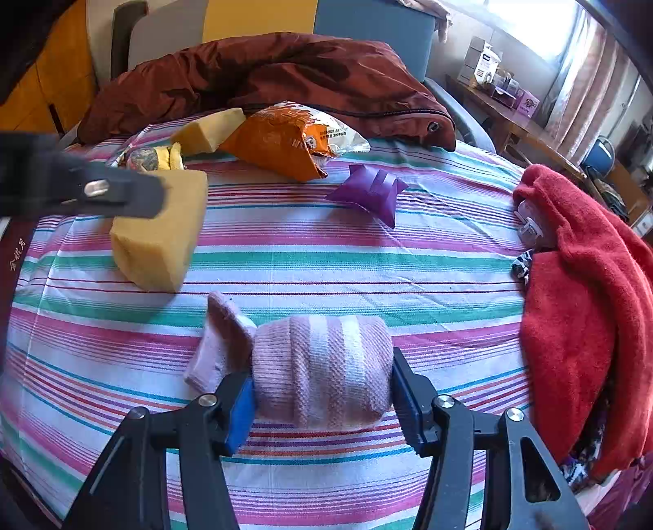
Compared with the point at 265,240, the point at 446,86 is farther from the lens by 20.9 in.
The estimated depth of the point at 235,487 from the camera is 3.7 in.
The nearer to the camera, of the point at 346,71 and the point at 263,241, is the point at 263,241.
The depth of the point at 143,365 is 4.6 in.
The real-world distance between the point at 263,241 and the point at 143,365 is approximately 4.6 in.
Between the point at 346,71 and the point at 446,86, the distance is 35.5 in.
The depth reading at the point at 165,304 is 5.5 in.
